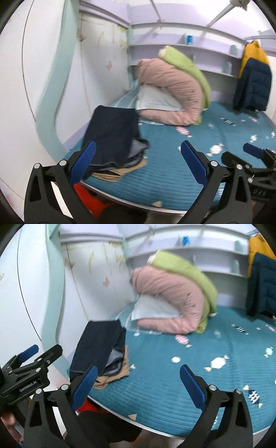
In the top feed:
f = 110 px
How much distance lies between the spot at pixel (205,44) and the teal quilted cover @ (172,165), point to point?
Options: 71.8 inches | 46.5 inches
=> 46.5 inches
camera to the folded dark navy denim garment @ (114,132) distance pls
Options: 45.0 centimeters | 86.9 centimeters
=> 45.0 centimeters
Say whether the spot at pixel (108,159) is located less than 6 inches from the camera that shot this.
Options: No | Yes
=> No
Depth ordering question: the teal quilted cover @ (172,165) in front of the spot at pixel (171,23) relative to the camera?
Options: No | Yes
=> Yes
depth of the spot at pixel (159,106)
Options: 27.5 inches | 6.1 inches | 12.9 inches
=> 27.5 inches
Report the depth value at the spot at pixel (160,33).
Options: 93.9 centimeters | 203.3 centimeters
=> 93.9 centimeters
